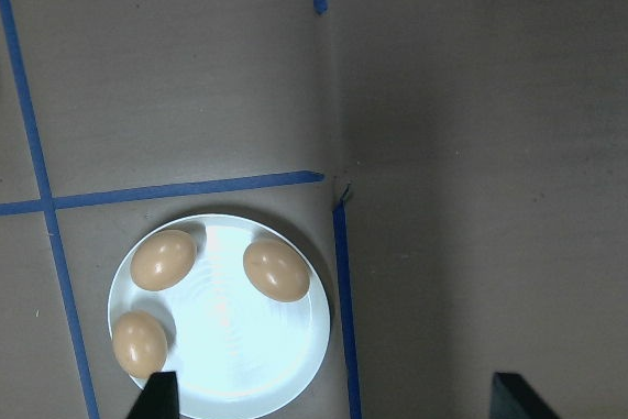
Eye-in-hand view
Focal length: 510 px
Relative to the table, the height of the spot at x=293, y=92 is 0 mm.
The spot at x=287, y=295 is 32 mm above the table.
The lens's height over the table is 398 mm.
